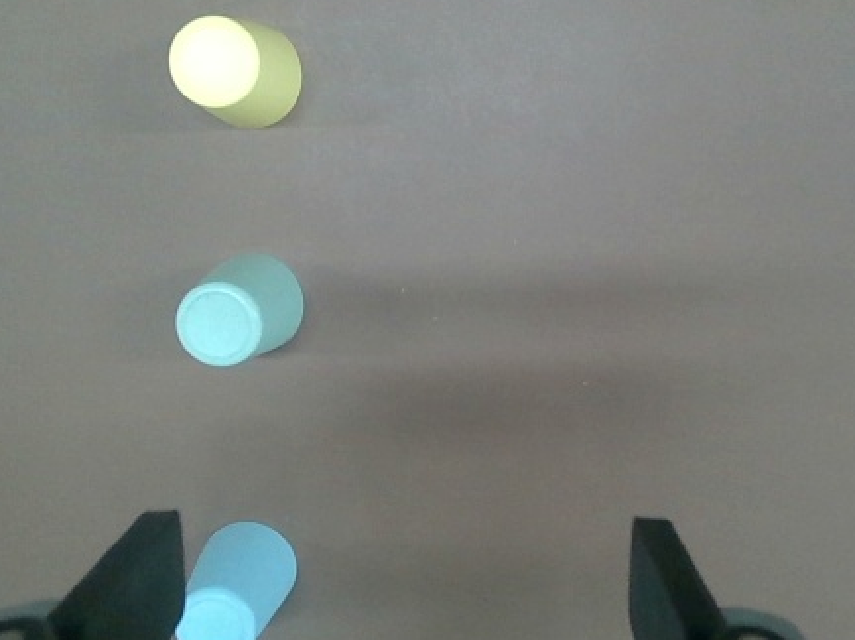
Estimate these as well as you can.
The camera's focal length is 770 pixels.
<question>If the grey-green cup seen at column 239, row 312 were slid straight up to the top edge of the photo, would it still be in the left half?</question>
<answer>yes</answer>
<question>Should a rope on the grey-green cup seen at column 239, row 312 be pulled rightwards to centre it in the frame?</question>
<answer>yes</answer>
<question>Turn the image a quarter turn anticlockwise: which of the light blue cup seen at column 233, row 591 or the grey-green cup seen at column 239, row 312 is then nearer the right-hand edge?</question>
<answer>the light blue cup</answer>
